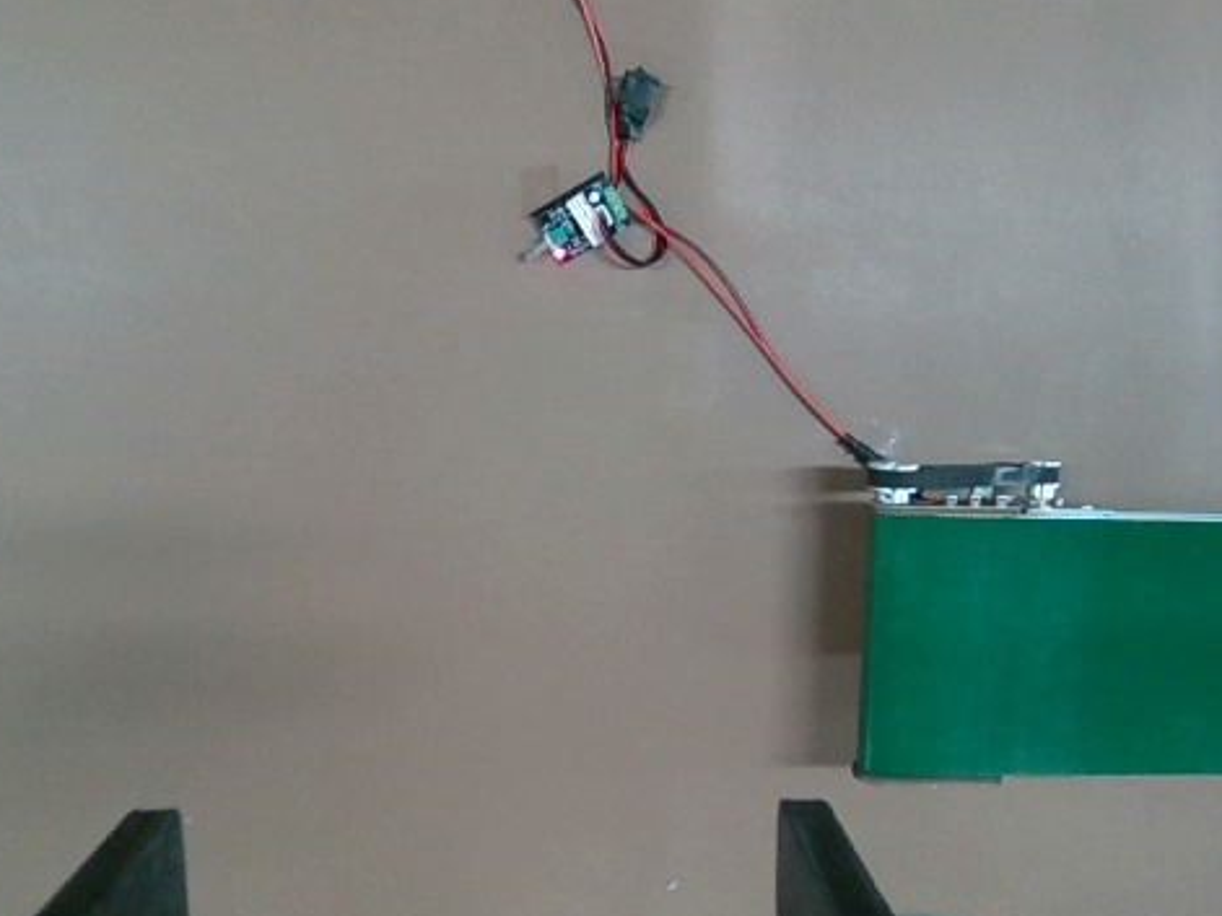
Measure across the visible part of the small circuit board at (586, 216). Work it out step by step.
Actual size: about 5.9 cm
Edge pixels: (530, 249), (618, 198)
Apparent size = sqrt((618 - 530)^2 + (249 - 198)^2) = 102 px
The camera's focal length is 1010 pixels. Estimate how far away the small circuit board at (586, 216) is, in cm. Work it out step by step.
Distance from the camera = focal length * actual size / apparent size = 1010 * 5.9 / 102 = 58.4 cm
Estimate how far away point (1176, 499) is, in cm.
62.5
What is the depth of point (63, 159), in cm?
57.6
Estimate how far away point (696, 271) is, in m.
0.598
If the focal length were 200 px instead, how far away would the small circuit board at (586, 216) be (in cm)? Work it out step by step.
Distance from the camera = focal length * actual size / apparent size = 200 * 5.9 / 102 = 11.6 cm
